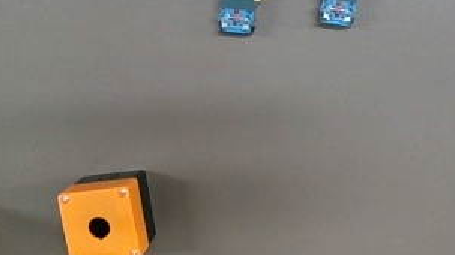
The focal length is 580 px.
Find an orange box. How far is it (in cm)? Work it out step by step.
Position in the image: (107, 207)
Endpoints: (63, 227), (151, 212)
Span in pixels = √((151 - 63)² + (227 - 212)²) = 89 px
Actual span ≈ 8.6 cm
Depth = focal length · actual span / span in pixels = 580 · 8.6 / 89 = 56.0 cm
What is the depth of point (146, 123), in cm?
62.3
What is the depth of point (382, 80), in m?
0.614
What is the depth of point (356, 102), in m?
0.618
